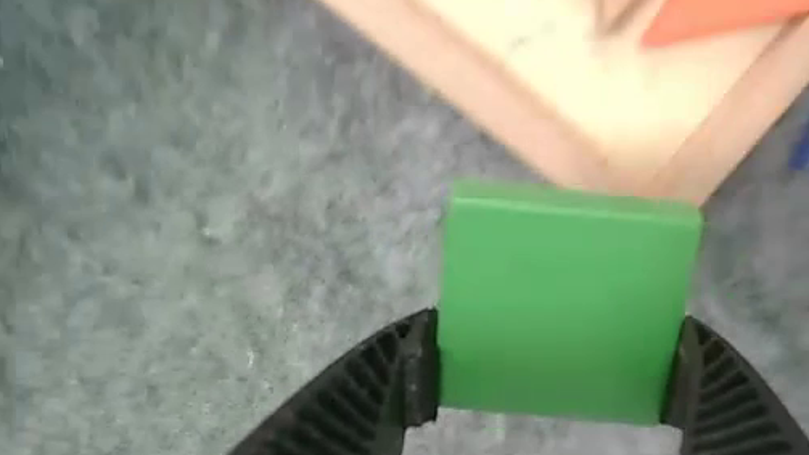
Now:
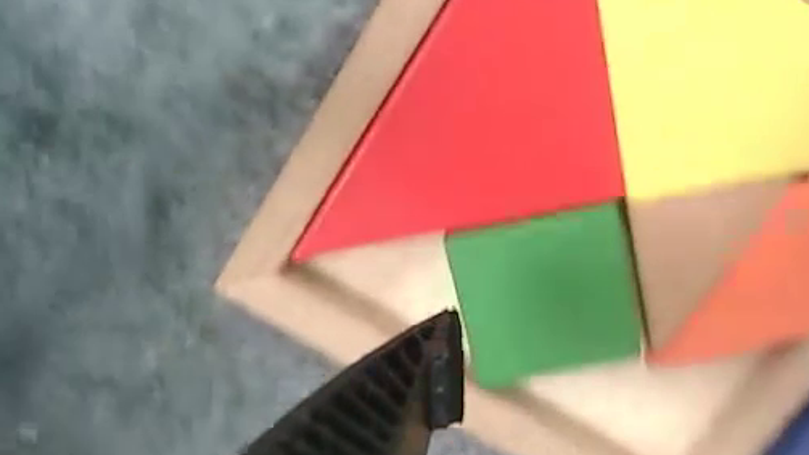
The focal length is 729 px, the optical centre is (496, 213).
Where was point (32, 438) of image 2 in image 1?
out of view
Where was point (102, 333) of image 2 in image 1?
out of view
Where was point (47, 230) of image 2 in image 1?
out of view
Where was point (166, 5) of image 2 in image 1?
out of view
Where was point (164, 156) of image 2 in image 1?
out of view
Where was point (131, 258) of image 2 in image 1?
out of view
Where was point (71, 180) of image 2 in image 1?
out of view
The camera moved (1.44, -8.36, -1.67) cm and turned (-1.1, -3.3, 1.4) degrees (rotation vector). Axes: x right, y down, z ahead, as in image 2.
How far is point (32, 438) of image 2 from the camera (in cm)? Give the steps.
Match in image 1: out of view, so can't triangulate
Estimated depth ≈ 17.2 cm
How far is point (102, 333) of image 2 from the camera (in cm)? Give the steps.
Match in image 1: out of view, so can't triangulate
Estimated depth ≈ 16.5 cm
